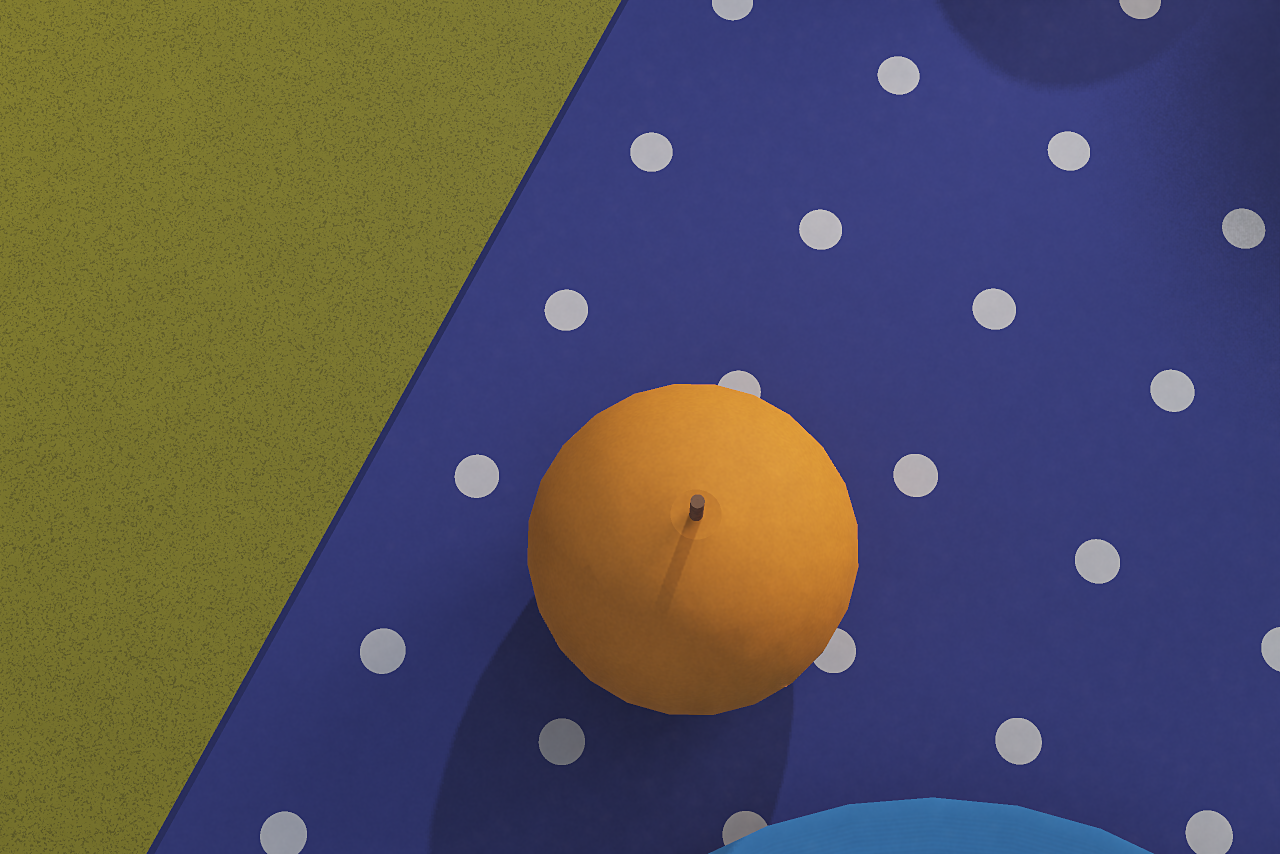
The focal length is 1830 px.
point (814, 619) depth (from camera)	33.4cm
farther object (point (722, 524) | point (83, 211))	Point (83, 211)
Euclidean distance point (771, 624) to point (83, 211)	111.0cm
viewer distance to point (507, 779)	37.1cm
range to point (683, 631)	32.6cm
lens-to-point (771, 624) distance	32.8cm
point (634, 509) depth value	32.7cm
